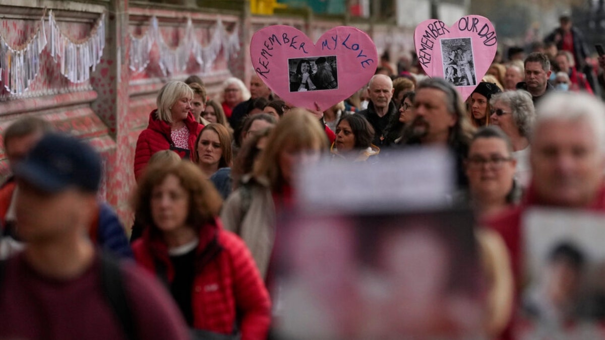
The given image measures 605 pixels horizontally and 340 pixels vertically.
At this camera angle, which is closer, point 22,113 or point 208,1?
point 22,113

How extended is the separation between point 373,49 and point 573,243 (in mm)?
11515

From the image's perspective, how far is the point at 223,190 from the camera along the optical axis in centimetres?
1159

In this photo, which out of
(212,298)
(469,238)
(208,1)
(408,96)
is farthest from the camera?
(208,1)

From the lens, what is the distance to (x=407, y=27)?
7756 centimetres

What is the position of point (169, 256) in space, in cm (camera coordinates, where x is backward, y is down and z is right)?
(-826, 35, -53)

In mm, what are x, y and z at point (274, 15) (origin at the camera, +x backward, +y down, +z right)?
(-43121, -3238, -585)

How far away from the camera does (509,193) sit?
906cm

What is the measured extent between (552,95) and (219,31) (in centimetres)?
2865

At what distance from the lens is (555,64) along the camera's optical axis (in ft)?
86.9

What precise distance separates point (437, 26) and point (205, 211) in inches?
407

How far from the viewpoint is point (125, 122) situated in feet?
77.5

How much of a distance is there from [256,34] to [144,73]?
9402 millimetres

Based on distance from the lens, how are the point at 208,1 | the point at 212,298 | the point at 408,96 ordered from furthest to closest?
the point at 208,1, the point at 408,96, the point at 212,298

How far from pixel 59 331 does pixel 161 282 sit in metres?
2.70

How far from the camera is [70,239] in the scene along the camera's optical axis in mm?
5533

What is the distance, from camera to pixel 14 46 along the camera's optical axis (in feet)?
57.8

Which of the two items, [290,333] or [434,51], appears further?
[434,51]

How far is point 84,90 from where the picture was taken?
2242 centimetres

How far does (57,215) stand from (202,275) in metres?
2.70

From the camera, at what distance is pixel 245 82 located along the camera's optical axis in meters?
37.4

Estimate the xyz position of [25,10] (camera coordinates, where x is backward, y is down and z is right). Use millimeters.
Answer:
(-18556, -1434, -2494)

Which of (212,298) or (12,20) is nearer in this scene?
(212,298)
